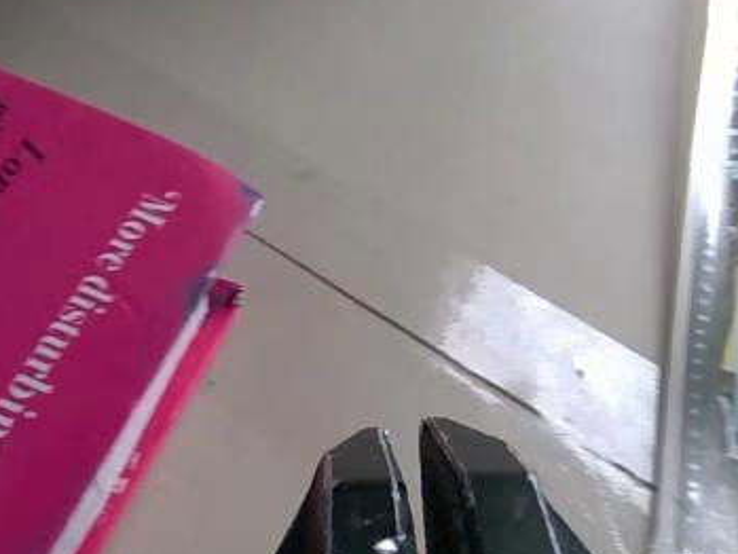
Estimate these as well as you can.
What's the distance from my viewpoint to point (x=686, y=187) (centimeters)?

15.3 cm

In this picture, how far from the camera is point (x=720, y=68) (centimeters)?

16.3 cm

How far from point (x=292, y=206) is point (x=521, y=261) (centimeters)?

4.0 cm

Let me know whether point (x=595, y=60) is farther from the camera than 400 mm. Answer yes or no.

no

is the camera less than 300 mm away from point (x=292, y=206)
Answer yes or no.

yes

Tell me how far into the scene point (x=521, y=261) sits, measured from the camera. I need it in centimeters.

14.4 cm

